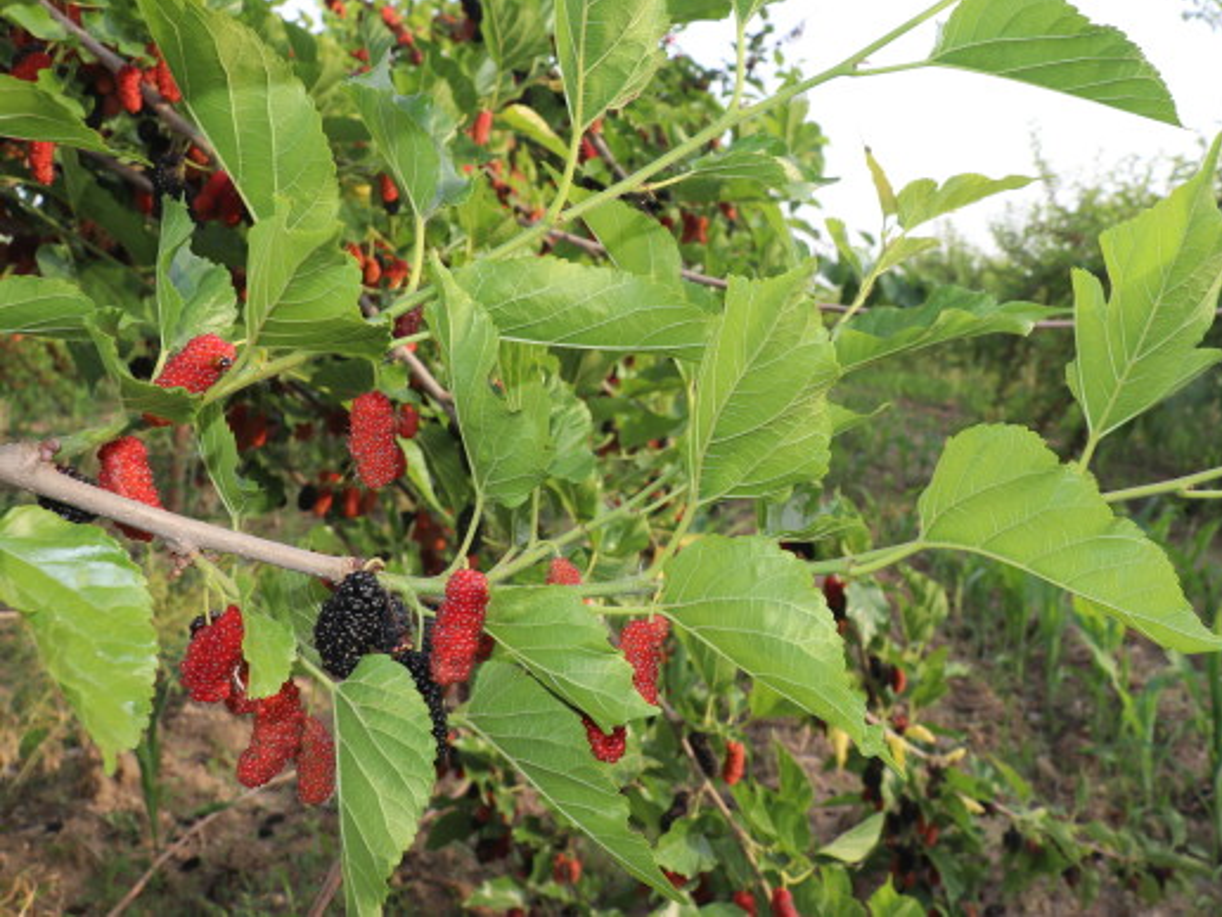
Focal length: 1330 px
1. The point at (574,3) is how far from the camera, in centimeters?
Roughly 28.4cm.
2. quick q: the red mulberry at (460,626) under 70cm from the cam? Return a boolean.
True
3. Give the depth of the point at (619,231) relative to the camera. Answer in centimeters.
Roughly 35.9cm.
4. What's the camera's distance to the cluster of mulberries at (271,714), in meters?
Roughly 0.323m.
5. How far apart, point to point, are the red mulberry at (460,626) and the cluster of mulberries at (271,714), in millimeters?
Roughly 64mm.
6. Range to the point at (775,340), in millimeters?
Roughly 264mm.
